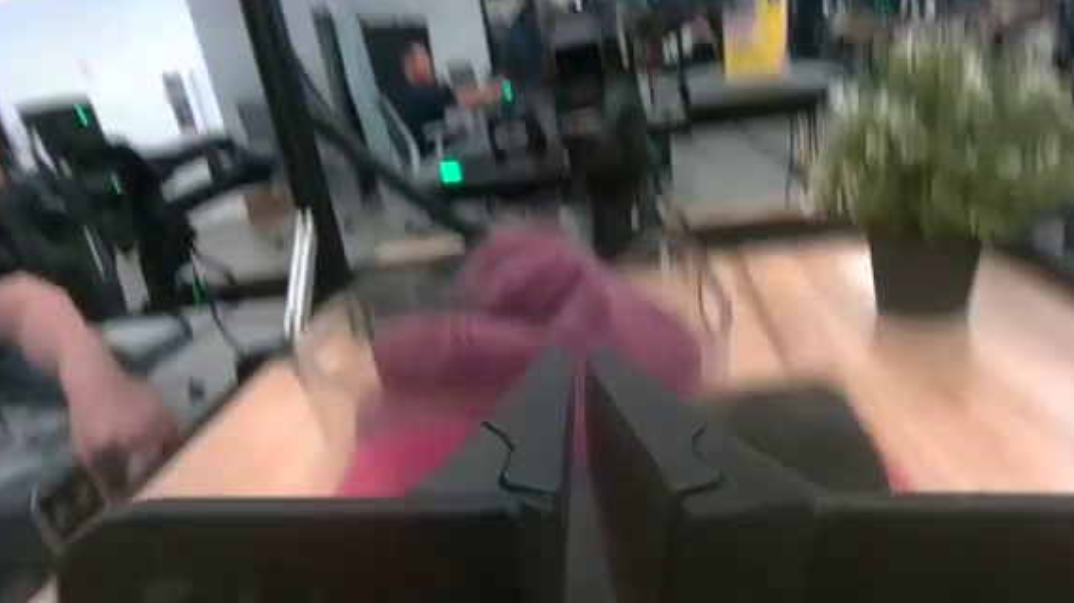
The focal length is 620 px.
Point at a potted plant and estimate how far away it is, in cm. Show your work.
Pixel: (955, 157)
Opposite edges: (886, 52), (1001, 239)
Apparent size = √((1001 − 886)² + (239 − 52)²) = 220 px
Real size ≈ 15.3 cm
Depth = focal length × real size ÷ apparent size = 620 × 15.3 ÷ 220 = 43.1 cm
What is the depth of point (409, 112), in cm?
336.9
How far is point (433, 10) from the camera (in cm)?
392.9
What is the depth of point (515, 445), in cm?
6.7
